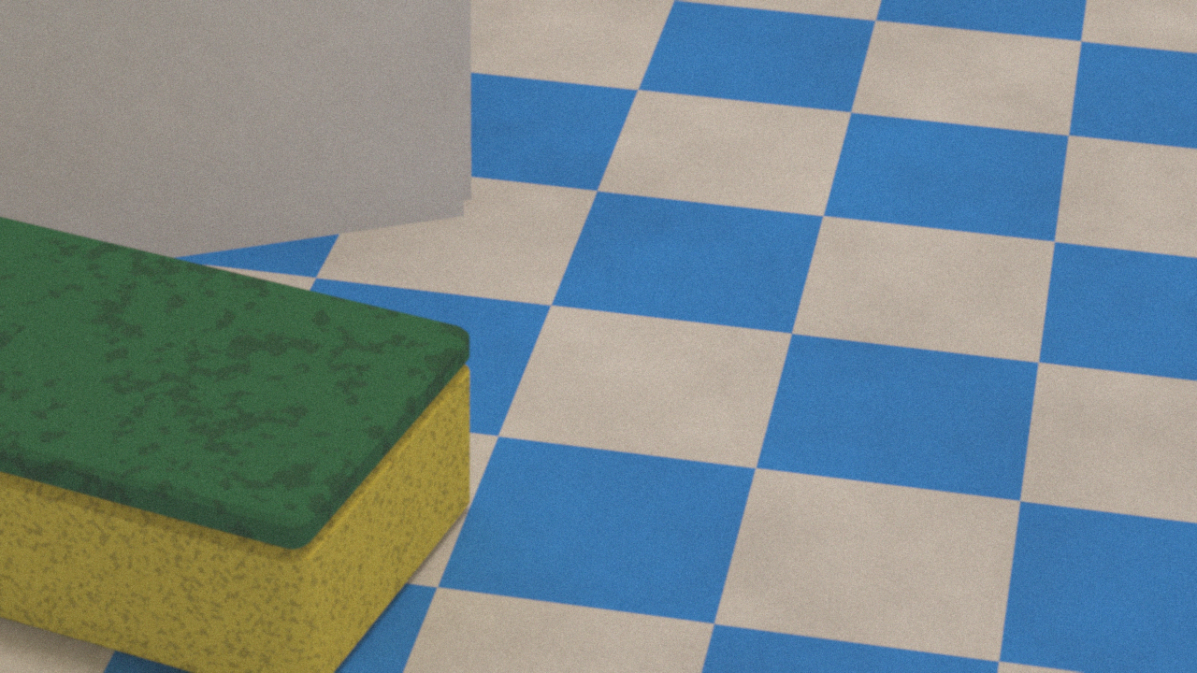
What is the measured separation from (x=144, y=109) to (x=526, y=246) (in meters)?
0.083

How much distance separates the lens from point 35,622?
50.7cm

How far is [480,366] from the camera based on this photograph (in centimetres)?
58.4

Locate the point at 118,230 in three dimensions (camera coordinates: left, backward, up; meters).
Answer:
(0.096, -0.609, 0.021)

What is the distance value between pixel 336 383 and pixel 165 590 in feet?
0.149

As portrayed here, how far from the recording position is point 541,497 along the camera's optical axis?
54.7cm

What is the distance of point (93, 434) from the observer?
494mm

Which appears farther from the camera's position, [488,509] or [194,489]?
[488,509]

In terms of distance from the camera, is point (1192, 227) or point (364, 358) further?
point (1192, 227)

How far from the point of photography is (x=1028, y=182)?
0.651 meters

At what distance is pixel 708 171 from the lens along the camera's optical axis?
0.652 metres

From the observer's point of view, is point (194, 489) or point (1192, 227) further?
point (1192, 227)

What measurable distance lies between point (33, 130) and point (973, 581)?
0.669 ft

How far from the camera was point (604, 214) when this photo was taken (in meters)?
0.635

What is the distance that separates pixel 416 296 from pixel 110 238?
0.063 meters

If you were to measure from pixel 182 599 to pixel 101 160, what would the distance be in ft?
0.449

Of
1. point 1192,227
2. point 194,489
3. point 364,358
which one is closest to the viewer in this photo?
point 194,489

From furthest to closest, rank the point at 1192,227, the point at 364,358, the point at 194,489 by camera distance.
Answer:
1. the point at 1192,227
2. the point at 364,358
3. the point at 194,489

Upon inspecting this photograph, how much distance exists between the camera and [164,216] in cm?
61.1

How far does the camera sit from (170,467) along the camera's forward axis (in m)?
0.486

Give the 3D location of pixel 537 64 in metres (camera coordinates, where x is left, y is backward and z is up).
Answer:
(0.014, -0.694, 0.062)

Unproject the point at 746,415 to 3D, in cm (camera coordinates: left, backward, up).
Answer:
(-2.8, -57.1, -1.5)

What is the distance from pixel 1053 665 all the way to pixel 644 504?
81 mm
